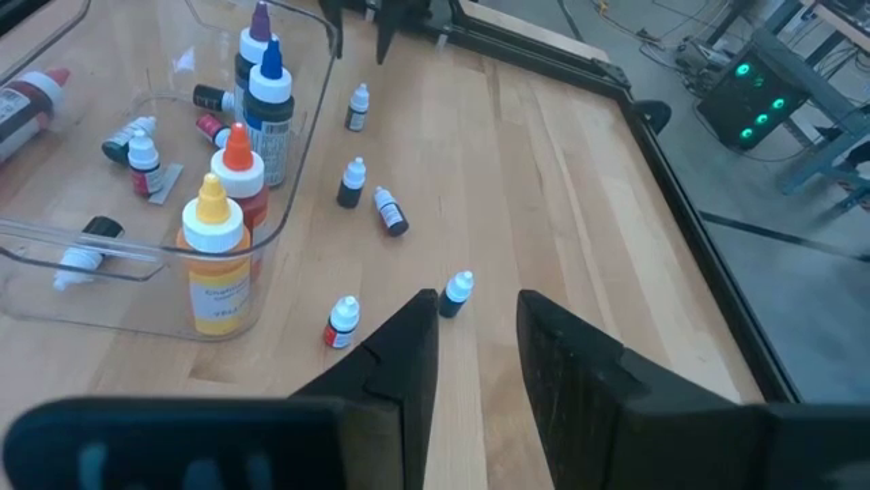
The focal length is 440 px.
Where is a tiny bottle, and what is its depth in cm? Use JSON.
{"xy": [355, 172], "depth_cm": 35.5}
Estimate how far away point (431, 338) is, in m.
0.091
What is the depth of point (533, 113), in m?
0.594
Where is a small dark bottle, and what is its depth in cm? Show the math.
Location: (385, 202)
Endpoints: (378, 188), (401, 235)
Size in the image = √((401 - 378)² + (235 - 188)²) = 52 px
True size ≈ 4.6 cm
Distance = focal length · true size / size in the image = 440 · 4.6 / 52 = 38.9 cm
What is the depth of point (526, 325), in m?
0.095
